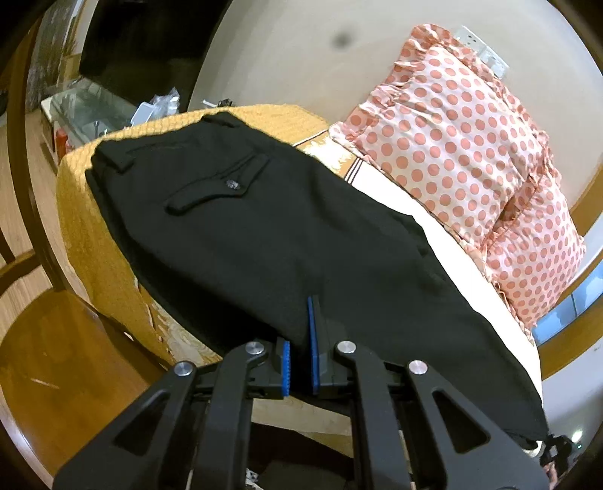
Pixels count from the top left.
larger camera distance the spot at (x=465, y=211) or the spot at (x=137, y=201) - The spot at (x=465, y=211).
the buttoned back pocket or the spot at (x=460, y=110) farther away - The spot at (x=460, y=110).
